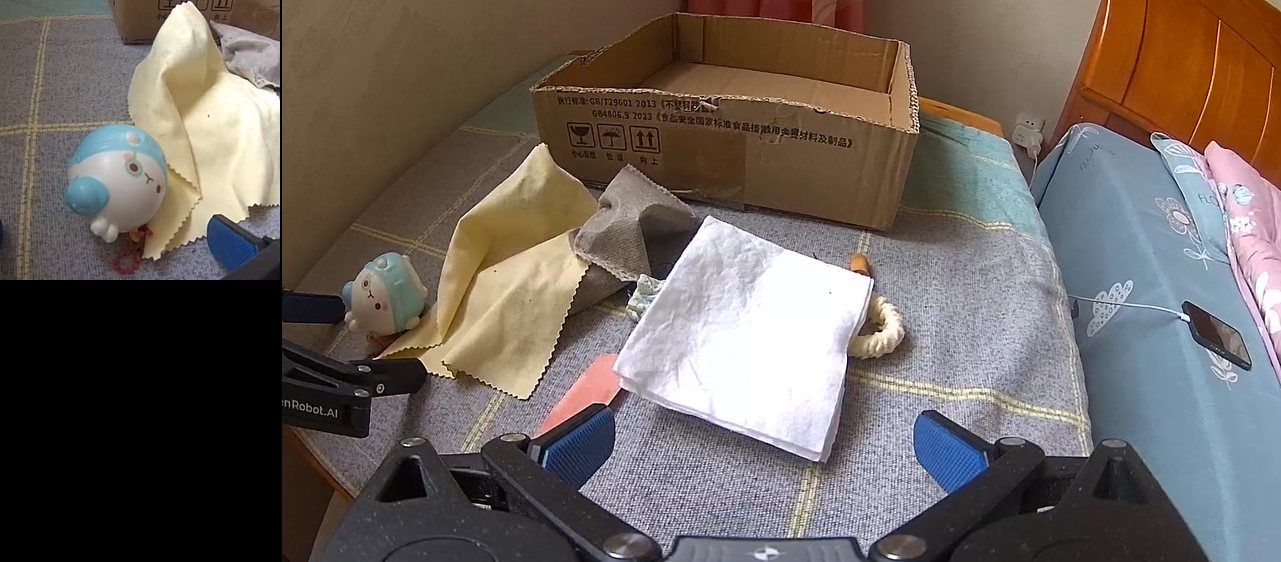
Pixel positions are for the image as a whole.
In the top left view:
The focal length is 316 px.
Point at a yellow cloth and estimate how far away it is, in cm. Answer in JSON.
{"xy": [210, 137], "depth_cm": 17.8}
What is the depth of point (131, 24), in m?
0.245
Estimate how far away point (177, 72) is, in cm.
18.0
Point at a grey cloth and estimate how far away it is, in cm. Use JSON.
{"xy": [256, 57], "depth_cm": 20.4}
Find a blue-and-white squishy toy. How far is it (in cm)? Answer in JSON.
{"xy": [119, 182], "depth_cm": 12.2}
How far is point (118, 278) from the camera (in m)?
0.135
